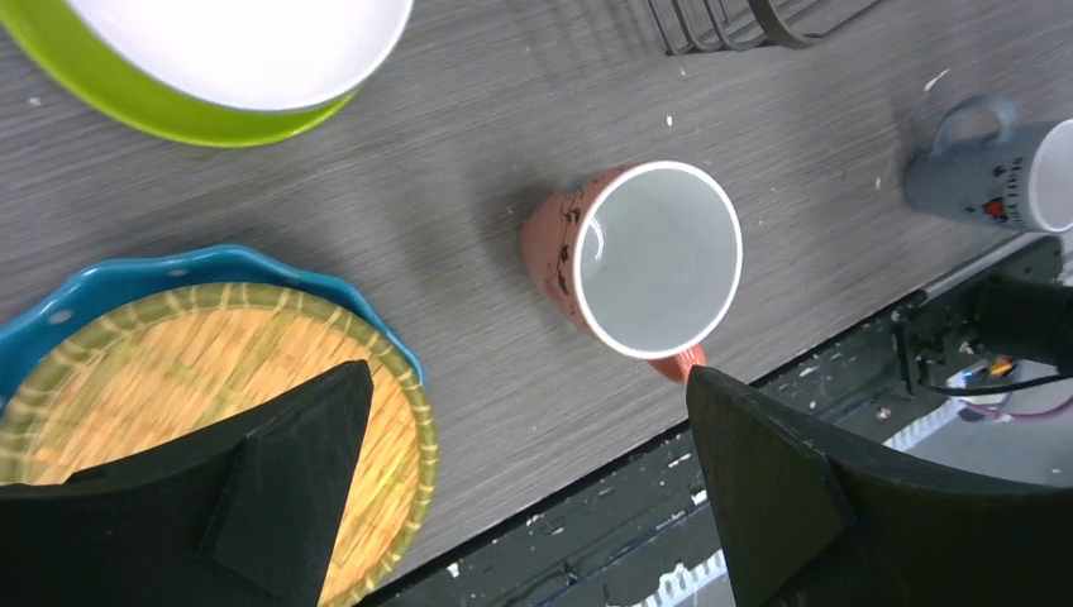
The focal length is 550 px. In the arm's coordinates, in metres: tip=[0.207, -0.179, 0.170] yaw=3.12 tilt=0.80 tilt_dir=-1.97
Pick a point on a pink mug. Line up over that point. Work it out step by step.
Pink mug: pixel (632, 240)
Going straight down, the gripper lands at: (424, 301)
Offset right in the picture ~ 0.099 m
Offset up in the picture ~ 0.033 m
Picture right, in the arm's axes = (cos(yaw), sin(yaw)) = (cos(3.12), sin(3.12)) = (-1.000, 0.022)
Picture up, in the arm's axes = (-sin(yaw), cos(yaw)) = (-0.022, -1.000)
Move = offset right * picture right + offset up * picture up = 0.099 * (-1.000, 0.022) + 0.033 * (-0.022, -1.000) = (-0.100, -0.031) m
New position = tip + move = (0.207, -0.179) + (-0.100, -0.031) = (0.107, -0.210) m
Distance to move = sqrt((-0.100)**2 + (-0.031)**2) = 0.105 m
Already lined up (within 0.02 m)? 0.105 >= 0.02, so no
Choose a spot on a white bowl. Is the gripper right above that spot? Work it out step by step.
White bowl: pixel (258, 56)
Going straight down, the gripper lands at: (424, 301)
Offset right in the picture ~ -0.068 m
Offset up in the picture ~ 0.099 m
Picture right, in the arm's axes = (cos(yaw), sin(yaw)) = (cos(3.12), sin(3.12)) = (-1.000, 0.022)
Picture up, in the arm's axes = (-sin(yaw), cos(yaw)) = (-0.022, -1.000)
Move = offset right * picture right + offset up * picture up = -0.068 * (-1.000, 0.022) + 0.099 * (-0.022, -1.000) = (0.066, -0.100) m
New position = tip + move = (0.207, -0.179) + (0.066, -0.100) = (0.273, -0.279) m
Distance to move = sqrt(0.066**2 + (-0.100)**2) = 0.120 m
Lined up (within 0.02 m)? 0.120 >= 0.02, so no
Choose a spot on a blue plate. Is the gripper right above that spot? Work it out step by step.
Blue plate: pixel (113, 283)
Going straight down, the gripper lands at: (424, 301)
Offset right in the picture ~ -0.131 m
Offset up in the picture ~ 0.016 m
Picture right, in the arm's axes = (cos(yaw), sin(yaw)) = (cos(3.12), sin(3.12)) = (-1.000, 0.022)
Picture up, in the arm's axes = (-sin(yaw), cos(yaw)) = (-0.022, -1.000)
Move = offset right * picture right + offset up * picture up = -0.131 * (-1.000, 0.022) + 0.016 * (-0.022, -1.000) = (0.131, -0.019) m
New position = tip + move = (0.207, -0.179) + (0.131, -0.019) = (0.338, -0.198) m
Distance to move = sqrt(0.131**2 + (-0.019)**2) = 0.132 m
Lined up (within 0.02 m)? 0.132 >= 0.02, so no
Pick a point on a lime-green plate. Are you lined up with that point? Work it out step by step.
Lime-green plate: pixel (49, 32)
Going straight down, the gripper lands at: (424, 301)
Offset right in the picture ~ -0.144 m
Offset up in the picture ~ 0.113 m
Picture right, in the arm's axes = (cos(yaw), sin(yaw)) = (cos(3.12), sin(3.12)) = (-1.000, 0.022)
Picture up, in the arm's axes = (-sin(yaw), cos(yaw)) = (-0.022, -1.000)
Move = offset right * picture right + offset up * picture up = -0.144 * (-1.000, 0.022) + 0.113 * (-0.022, -1.000) = (0.142, -0.116) m
New position = tip + move = (0.207, -0.179) + (0.142, -0.116) = (0.349, -0.295) m
Distance to move = sqrt(0.142**2 + (-0.116)**2) = 0.183 m
Lined up (within 0.02 m)? 0.183 >= 0.02, so no
